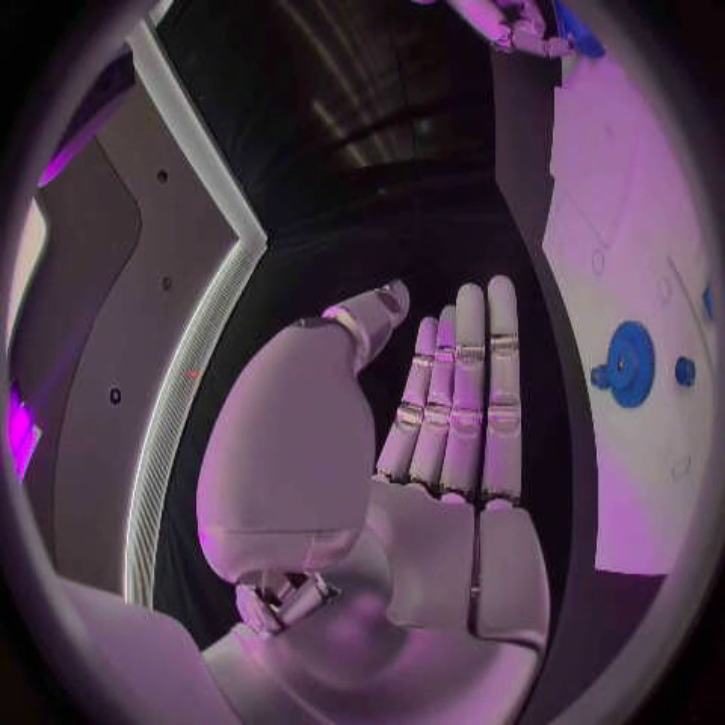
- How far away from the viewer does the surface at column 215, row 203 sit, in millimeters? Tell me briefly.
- Measured from the camera, the surface at column 215, row 203 is 1272 millimeters away.
